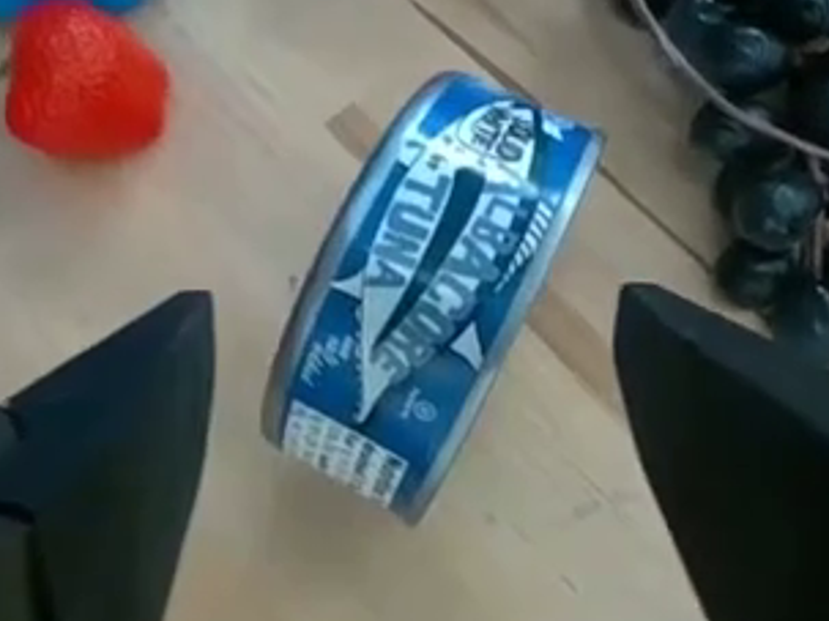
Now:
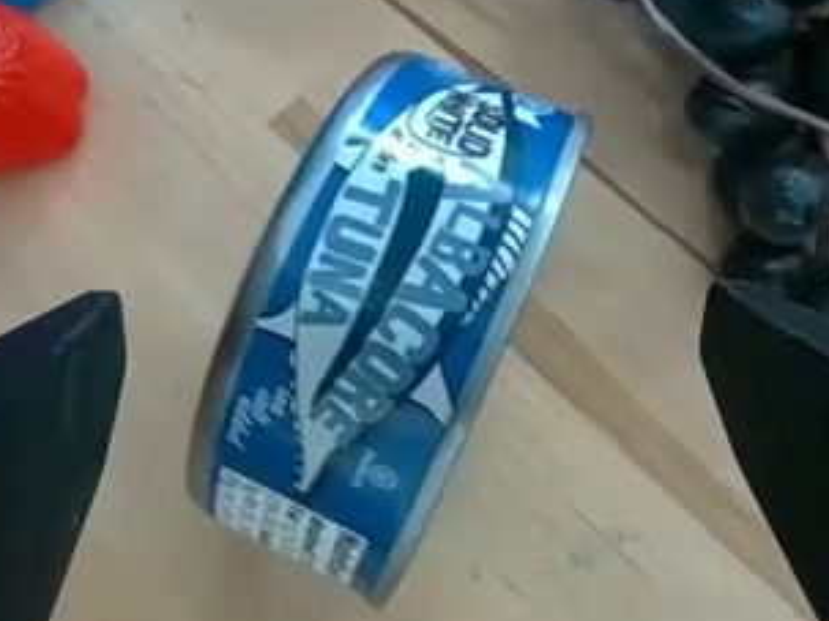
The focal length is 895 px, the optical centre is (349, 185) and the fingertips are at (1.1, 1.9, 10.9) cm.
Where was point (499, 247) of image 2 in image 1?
[526, 233]
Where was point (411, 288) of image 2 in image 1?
[455, 261]
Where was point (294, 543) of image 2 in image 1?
[347, 465]
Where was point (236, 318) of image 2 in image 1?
[312, 281]
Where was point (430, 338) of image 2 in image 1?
[468, 301]
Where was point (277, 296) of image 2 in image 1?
[348, 264]
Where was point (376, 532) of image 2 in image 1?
[415, 456]
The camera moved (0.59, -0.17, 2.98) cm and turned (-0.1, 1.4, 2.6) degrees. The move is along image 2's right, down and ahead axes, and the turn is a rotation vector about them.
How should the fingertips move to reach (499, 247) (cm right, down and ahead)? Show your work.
Match in image 1: (526, 233)
Lens distortion: small
With the camera's turn undone = (526, 233) rotated by (0.1, -1.4, -2.6) degrees = (505, 224)
Disparity in y = 224 - 247 = -23 px
Pixels from centre = 224 - 185 = 39 px
Depth = (focal length · move down - pixels from centre · move ahead) / disparity = (895 · (-0.17) - 39 · 2.98) / (-23) = (-152.15 - 116.22) / (-23) = -268.37 / (-23) = 11.7 cm
Right of the camera = (x - centre x) · depth / focal length = (499 - 349) · 11.7 / 895 = 2.0 cm
Down from the camera = (y - centre y) · depth / focal length = (247 - 185) · 11.7 / 895 = 0.8 cm
From the fingertips = (right, down, depth) - fingertips = (2.0, 0.8, 11.7) - (1.1, 1.9, 10.9) = (0.9, -1.1, 0.8) cm
Between the fingers? maybe
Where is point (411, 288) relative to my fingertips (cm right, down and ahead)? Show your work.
Match in image 1: (455, 261)
Lens distortion: small
With the camera's turn undone = (455, 261) rotated by (0.1, -1.4, -2.6) degrees = (436, 255)
Disparity in y = 255 - 288 = -33 px
Pixels from centre = 255 - 185 = 70 px
Depth = (focal length · move down - pixels from centre · move ahead) / disparity = (895 · (-0.17) - 70 · 2.98) / (-33) = (-152.15 - 208.6) / (-33) = -360.75 / (-33) = 10.9 cm
Right of the camera = (x - centre x) · depth / focal length = (411 - 349) · 10.9 / 895 = 0.8 cm
Down from the camera = (y - centre y) · depth / focal length = (288 - 185) · 10.9 / 895 = 1.3 cm
From the fingertips = (right, down, depth) - fingertips = (0.8, 1.3, 10.9) - (1.1, 1.9, 10.9) = (-0.3, -0.6, 0.0) cm
Between the fingers? yes
